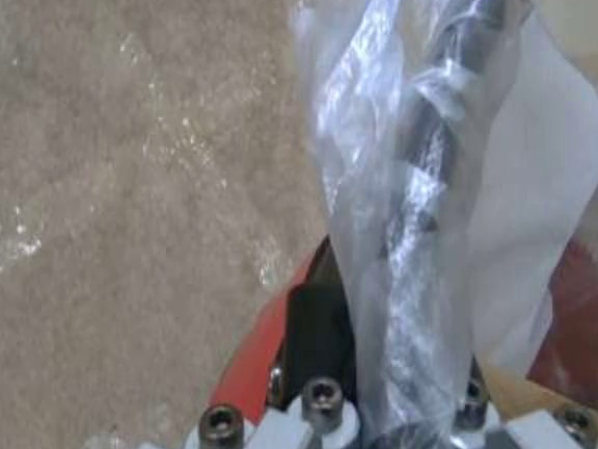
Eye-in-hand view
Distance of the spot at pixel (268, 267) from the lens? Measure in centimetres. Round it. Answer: The spot at pixel (268, 267) lies at roughly 54 centimetres from the camera.
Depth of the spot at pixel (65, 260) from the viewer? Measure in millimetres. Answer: The range from the camera to the spot at pixel (65, 260) is 479 millimetres.
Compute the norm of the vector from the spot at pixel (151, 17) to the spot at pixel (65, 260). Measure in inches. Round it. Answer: The spot at pixel (65, 260) lies at a distance from the spot at pixel (151, 17) of about 10 inches.
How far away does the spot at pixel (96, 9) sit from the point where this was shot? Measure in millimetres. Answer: The spot at pixel (96, 9) appears at a camera distance of 612 millimetres.
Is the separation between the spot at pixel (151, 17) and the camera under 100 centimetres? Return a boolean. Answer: True
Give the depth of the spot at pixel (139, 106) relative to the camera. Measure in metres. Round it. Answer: Along the camera's viewing axis, the spot at pixel (139, 106) is 0.57 metres out.
